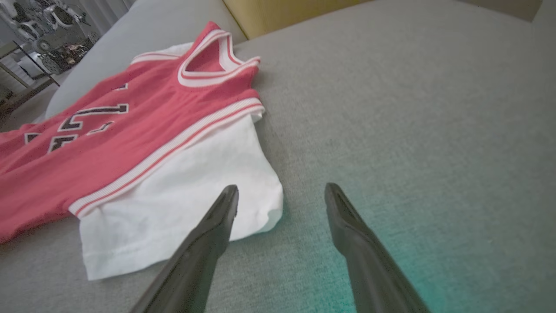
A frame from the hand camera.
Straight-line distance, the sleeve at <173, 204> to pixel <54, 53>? 3.516 meters.
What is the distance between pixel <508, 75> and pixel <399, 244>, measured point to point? 0.167 meters.
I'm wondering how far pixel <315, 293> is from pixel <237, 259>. 0.046 meters.
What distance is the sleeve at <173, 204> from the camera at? 0.146 meters.
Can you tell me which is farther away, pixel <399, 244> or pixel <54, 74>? Pixel <54, 74>.
